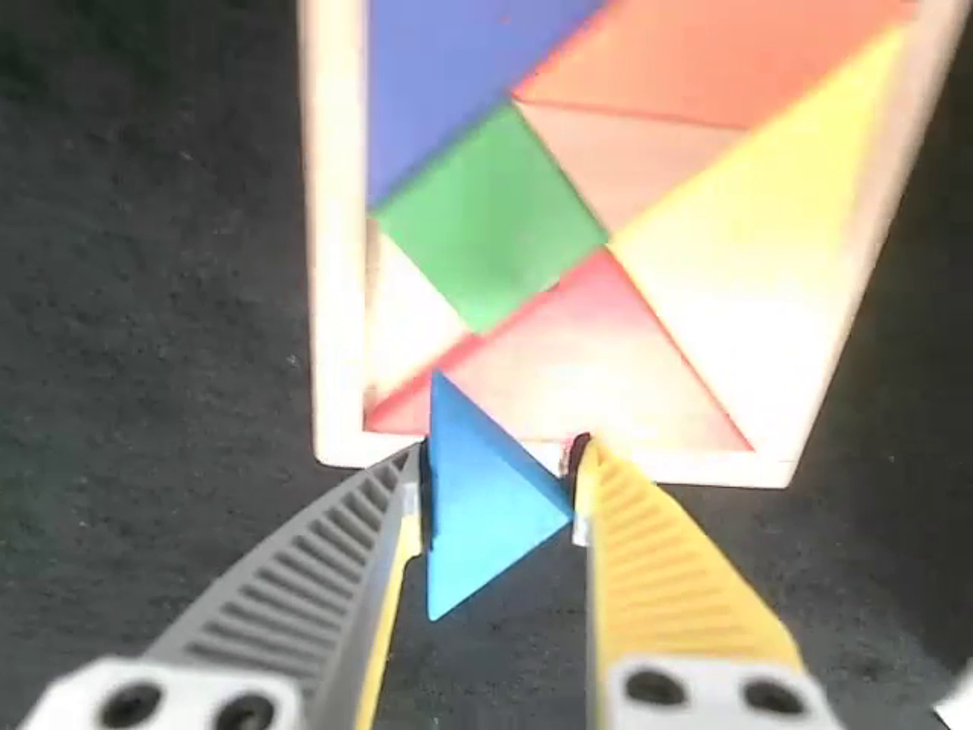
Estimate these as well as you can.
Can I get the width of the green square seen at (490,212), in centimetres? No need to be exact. 4 centimetres
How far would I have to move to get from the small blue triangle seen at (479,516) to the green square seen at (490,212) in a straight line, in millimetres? 63 millimetres
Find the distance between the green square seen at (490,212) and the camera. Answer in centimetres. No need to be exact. 14 centimetres
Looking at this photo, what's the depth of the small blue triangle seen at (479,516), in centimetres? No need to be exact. 12 centimetres
